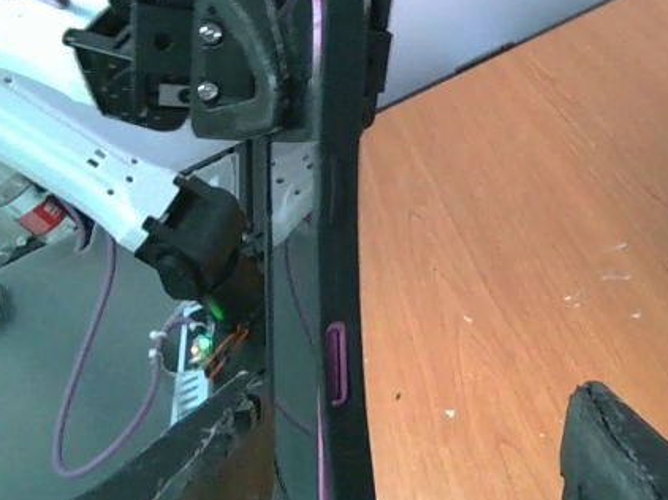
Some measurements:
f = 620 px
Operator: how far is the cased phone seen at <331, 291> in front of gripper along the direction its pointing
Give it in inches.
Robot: 1.8
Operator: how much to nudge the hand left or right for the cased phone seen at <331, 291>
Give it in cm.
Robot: 2.1 to the left
